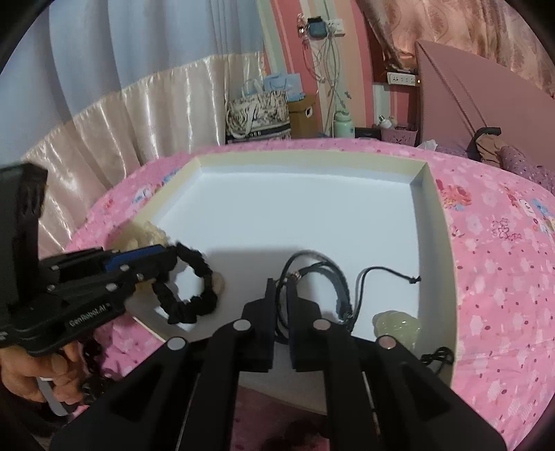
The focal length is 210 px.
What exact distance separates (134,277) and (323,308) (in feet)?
0.445

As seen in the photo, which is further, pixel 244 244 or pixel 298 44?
pixel 298 44

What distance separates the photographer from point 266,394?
0.347 ft

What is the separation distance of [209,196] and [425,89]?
3.241ft

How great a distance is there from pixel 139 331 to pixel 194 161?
255 millimetres

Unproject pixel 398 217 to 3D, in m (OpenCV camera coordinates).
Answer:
(0.118, -0.010, 0.186)

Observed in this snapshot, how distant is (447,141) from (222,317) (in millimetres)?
1117

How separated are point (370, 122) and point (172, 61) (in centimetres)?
94.8

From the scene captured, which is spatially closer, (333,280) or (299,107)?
(333,280)

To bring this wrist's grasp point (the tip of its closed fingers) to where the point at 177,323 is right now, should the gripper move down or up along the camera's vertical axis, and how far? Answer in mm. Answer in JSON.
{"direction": "down", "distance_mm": 40}

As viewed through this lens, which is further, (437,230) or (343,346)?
(437,230)

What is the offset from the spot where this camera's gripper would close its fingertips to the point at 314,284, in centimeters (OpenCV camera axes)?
(2.7, 0.7, 3.0)

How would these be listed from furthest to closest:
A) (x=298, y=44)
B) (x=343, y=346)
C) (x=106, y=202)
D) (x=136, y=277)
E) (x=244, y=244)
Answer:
(x=298, y=44) → (x=106, y=202) → (x=244, y=244) → (x=136, y=277) → (x=343, y=346)

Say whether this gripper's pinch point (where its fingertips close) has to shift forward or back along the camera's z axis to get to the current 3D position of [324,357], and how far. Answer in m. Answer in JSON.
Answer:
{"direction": "back", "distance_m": 0.066}

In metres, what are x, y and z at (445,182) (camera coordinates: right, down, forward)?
(0.209, -0.056, 0.201)

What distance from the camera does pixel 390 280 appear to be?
145 millimetres

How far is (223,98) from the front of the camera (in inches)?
23.35

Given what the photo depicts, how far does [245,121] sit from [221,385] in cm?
80.1

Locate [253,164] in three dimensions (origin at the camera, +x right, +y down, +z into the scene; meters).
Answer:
(-0.033, -0.087, 0.286)

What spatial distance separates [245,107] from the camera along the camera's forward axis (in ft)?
2.271

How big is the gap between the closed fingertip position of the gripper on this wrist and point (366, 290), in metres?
0.067

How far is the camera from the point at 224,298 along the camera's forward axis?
0.540 ft

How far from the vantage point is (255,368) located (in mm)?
63

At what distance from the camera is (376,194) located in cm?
21.4

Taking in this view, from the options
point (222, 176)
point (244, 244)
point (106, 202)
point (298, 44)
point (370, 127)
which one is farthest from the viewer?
point (370, 127)

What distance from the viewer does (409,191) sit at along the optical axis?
0.207m

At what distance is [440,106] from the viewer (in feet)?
2.061
